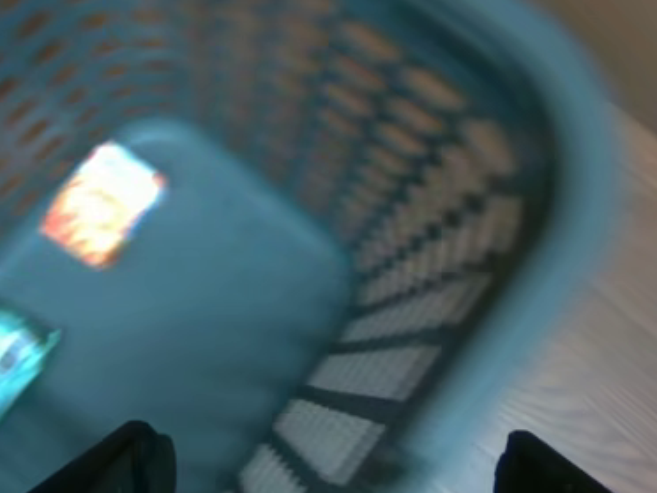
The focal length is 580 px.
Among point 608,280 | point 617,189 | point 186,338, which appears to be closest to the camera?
point 617,189

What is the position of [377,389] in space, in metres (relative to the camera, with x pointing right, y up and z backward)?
(0.020, -0.060, -0.239)

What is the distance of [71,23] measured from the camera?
325mm

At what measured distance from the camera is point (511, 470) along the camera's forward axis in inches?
3.57

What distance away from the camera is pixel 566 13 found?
54.6 centimetres

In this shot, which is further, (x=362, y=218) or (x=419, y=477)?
(x=362, y=218)

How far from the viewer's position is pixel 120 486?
0.078m

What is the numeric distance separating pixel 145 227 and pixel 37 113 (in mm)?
111

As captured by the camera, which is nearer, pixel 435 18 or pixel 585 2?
pixel 435 18

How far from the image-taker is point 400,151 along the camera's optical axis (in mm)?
298

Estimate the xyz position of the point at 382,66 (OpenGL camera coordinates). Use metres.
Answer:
(0.024, 0.080, -0.256)

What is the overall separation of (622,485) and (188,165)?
425mm

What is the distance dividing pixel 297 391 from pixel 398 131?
8.21 inches

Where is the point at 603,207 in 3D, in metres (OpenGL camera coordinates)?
(0.093, 0.013, -0.193)

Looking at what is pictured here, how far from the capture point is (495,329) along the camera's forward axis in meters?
0.178

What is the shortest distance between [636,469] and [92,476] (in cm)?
49.5

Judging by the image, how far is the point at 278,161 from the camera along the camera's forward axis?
1.318ft

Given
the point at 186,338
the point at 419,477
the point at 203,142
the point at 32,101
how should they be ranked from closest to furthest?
the point at 419,477 → the point at 32,101 → the point at 186,338 → the point at 203,142

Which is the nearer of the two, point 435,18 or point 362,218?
point 435,18

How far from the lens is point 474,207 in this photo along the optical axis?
10.22 inches

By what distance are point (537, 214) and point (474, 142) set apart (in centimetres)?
5.9

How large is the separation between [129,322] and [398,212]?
0.210 m

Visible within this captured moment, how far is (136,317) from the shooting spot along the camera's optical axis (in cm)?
41.3
